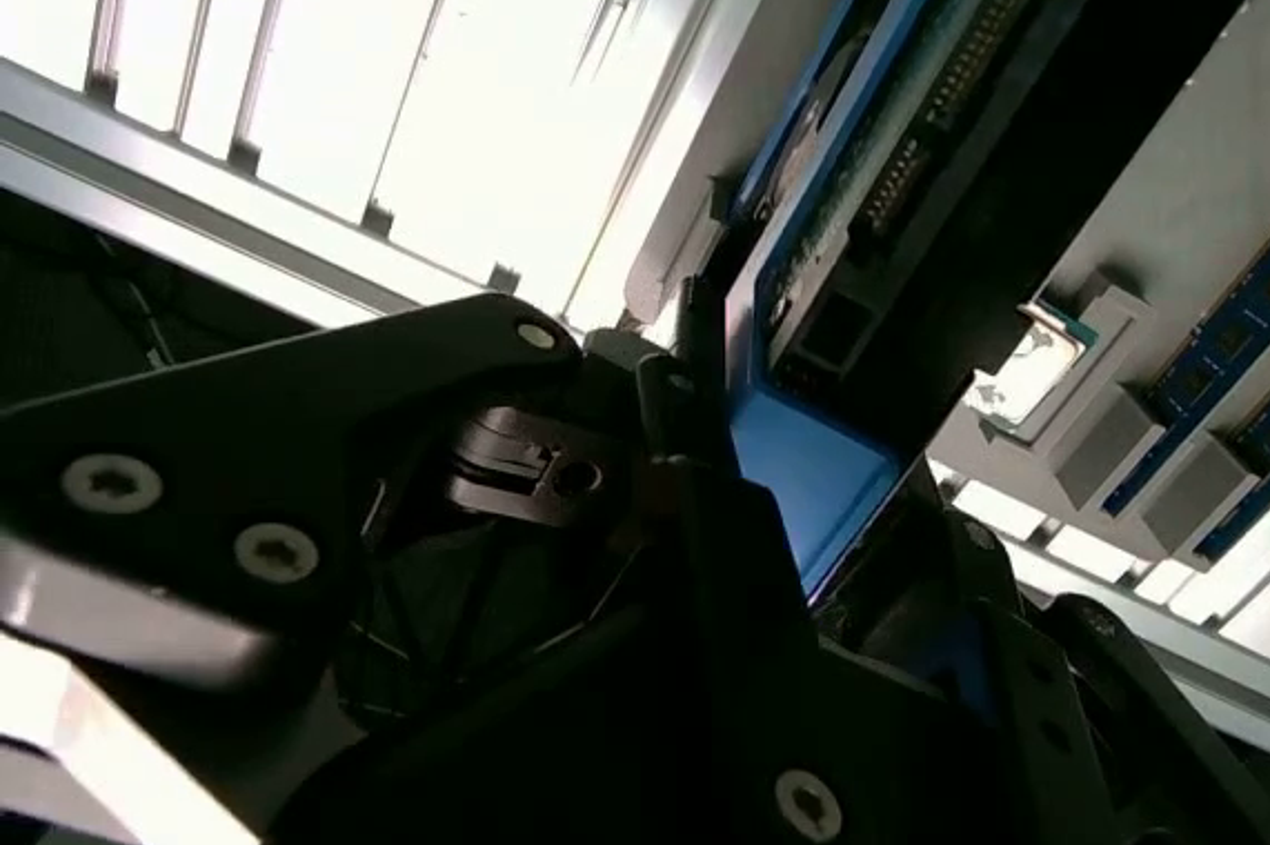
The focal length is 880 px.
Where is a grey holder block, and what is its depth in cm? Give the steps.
Pixel: (1208, 481)
Endpoints: (1154, 536), (1231, 453)
Size in the image = √((1231 - 1154)² + (536 - 453)²) = 113 px
Physical size ≈ 3.4 cm
Depth = focal length · physical size / size in the image = 880 · 3.4 / 113 = 26.5 cm
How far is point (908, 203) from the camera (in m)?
0.098
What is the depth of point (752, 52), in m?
0.228
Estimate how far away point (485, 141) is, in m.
0.245
